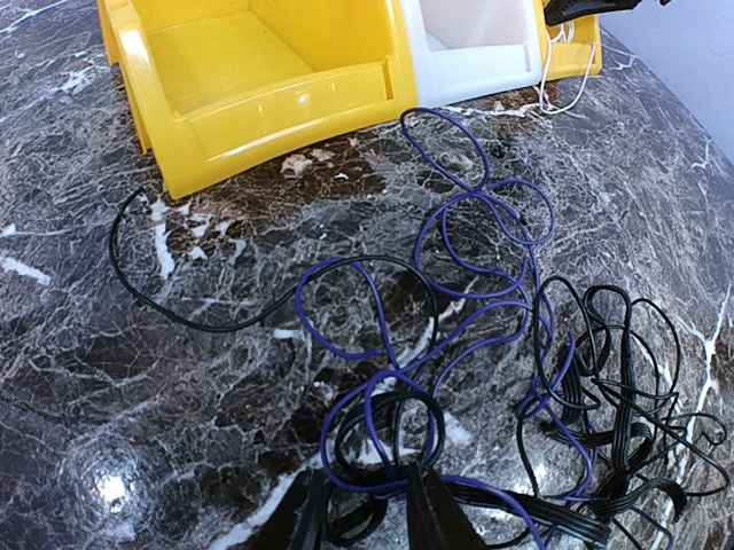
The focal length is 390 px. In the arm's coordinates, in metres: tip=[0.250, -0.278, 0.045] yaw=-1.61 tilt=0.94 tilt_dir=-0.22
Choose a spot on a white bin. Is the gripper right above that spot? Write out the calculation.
White bin: at (454, 69)
Where the gripper would land: (343, 482)
Offset right in the image ≈ 0.049 m
Offset up in the image ≈ 0.183 m
Image right, in the arm's axes = (cos(yaw), sin(yaw)) = (cos(-1.61), sin(-1.61)) = (-0.039, -0.999)
Image up, in the arm's axes = (-sin(yaw), cos(yaw)) = (0.999, -0.039)
Move = offset right * image right + offset up * image up = 0.049 * (-0.039, -0.999) + 0.183 * (0.999, -0.039) = (0.181, -0.056) m
Goal = tip + move = (0.250, -0.278) + (0.181, -0.056) = (0.431, -0.334) m
Length of the move = sqrt(0.181^2 + (-0.056)^2) = 0.189 m
Lined up (within 0.02 m)? 0.189 >= 0.02, so no
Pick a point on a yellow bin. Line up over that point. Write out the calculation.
Yellow bin: at (237, 83)
Where the gripper would land: (343, 482)
Offset right in the image ≈ -0.064 m
Offset up in the image ≈ 0.193 m
Image right, in the arm's axes = (cos(yaw), sin(yaw)) = (cos(-1.61), sin(-1.61)) = (-0.039, -0.999)
Image up, in the arm's axes = (-sin(yaw), cos(yaw)) = (0.999, -0.039)
Move = offset right * image right + offset up * image up = -0.064 * (-0.039, -0.999) + 0.193 * (0.999, -0.039) = (0.195, 0.056) m
Goal = tip + move = (0.250, -0.278) + (0.195, 0.056) = (0.445, -0.222) m
Length of the move = sqrt(0.195^2 + 0.056^2) = 0.203 m
Lined up before the move (within 0.02 m)? 0.203 >= 0.02, so no
